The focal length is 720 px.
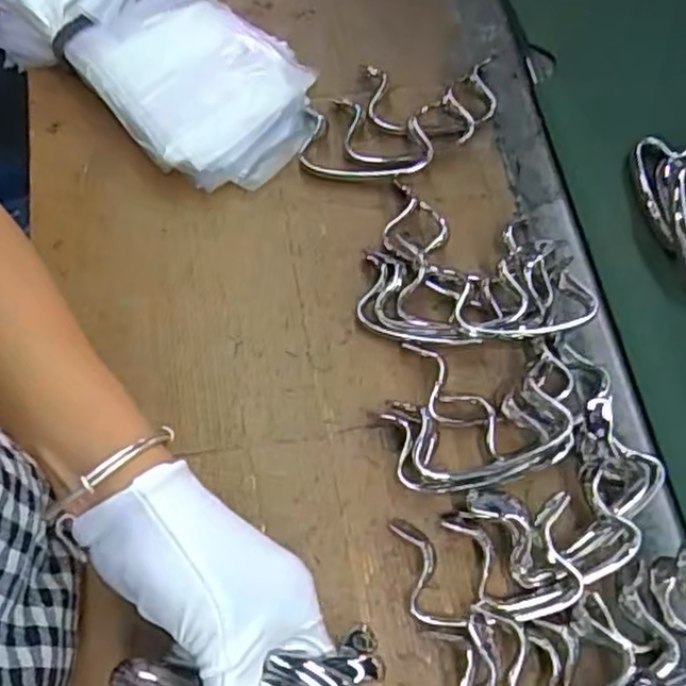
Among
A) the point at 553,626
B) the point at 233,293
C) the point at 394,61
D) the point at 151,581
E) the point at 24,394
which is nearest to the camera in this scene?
the point at 151,581

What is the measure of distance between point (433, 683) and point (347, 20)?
43.8 centimetres

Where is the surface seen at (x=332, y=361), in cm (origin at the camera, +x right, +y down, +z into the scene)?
(-0.7, 1.1, 43.2)

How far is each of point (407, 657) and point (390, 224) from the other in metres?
0.250

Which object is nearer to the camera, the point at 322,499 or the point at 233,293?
the point at 322,499

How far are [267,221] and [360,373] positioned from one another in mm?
122

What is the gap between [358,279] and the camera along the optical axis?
0.456m

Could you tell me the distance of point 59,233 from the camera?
47.0 centimetres

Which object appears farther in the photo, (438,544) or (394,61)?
(394,61)

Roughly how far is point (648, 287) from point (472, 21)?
23.1 cm

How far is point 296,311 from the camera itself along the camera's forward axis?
44.5 cm

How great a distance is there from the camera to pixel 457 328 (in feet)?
1.370

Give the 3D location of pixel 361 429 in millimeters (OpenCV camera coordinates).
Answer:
(10, 50, 415)

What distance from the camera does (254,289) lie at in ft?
1.478

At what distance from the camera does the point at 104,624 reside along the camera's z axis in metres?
0.370

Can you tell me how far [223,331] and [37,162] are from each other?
19.2 cm

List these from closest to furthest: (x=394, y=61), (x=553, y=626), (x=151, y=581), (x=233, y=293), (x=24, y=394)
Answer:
(x=151, y=581)
(x=24, y=394)
(x=553, y=626)
(x=233, y=293)
(x=394, y=61)

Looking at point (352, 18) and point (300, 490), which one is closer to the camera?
point (300, 490)

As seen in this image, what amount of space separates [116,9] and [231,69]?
0.323ft

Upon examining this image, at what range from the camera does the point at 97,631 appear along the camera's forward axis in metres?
0.366

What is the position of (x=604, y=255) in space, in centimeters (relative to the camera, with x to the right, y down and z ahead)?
(16.9, -5.6, 48.2)

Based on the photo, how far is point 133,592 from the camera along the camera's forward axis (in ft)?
0.947

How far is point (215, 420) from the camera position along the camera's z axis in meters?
0.414
